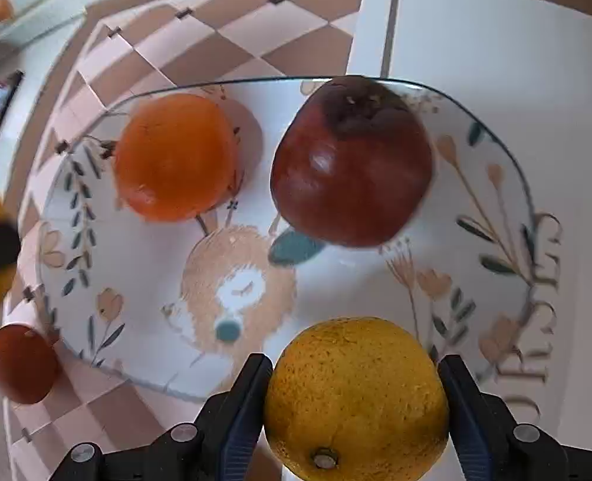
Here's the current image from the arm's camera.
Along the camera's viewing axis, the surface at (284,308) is 0.169 metres out.
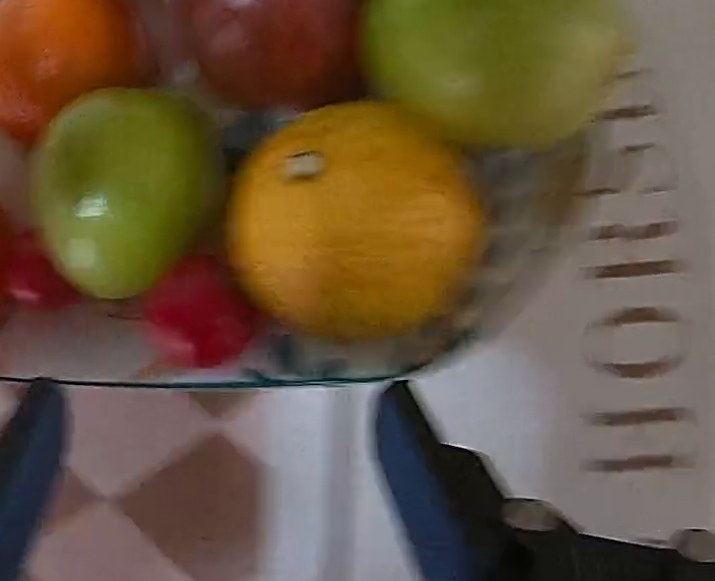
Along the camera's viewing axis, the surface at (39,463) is 0.091 metres out.
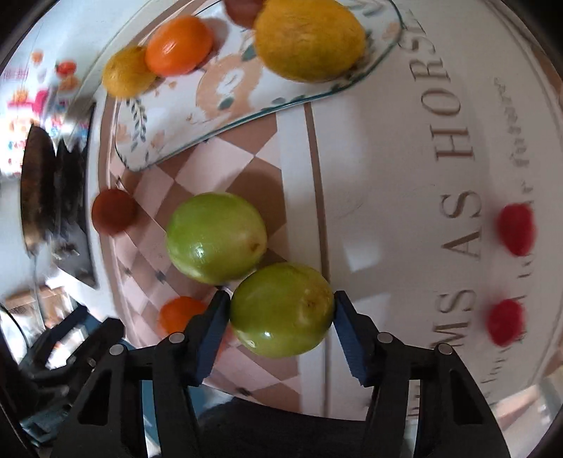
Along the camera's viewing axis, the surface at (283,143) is 0.131 metres out.
